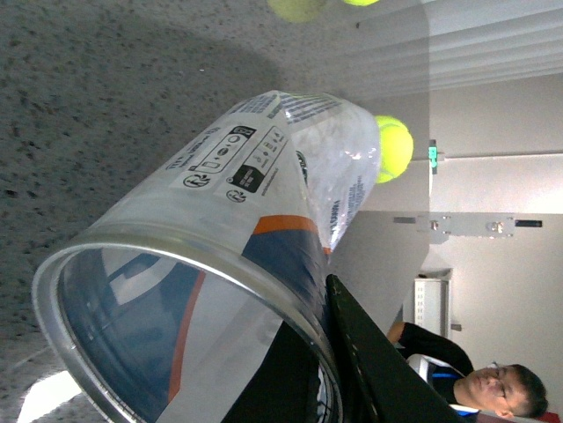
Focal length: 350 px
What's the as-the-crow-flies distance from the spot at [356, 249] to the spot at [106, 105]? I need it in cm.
About 34.0 cm
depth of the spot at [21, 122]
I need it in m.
About 0.107 m
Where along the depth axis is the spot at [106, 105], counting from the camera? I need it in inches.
About 5.2 in
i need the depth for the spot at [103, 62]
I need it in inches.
About 5.1 in
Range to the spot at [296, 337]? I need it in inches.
About 2.8 in
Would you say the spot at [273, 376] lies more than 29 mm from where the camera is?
Yes
